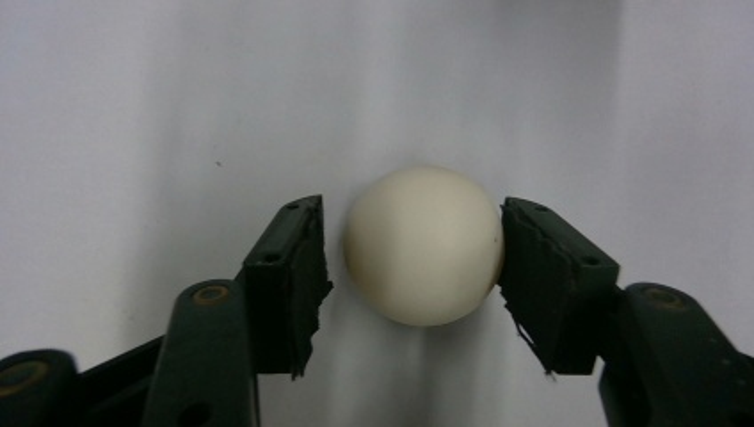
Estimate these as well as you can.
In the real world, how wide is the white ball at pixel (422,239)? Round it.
around 4 cm
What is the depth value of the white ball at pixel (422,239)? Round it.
around 8 cm
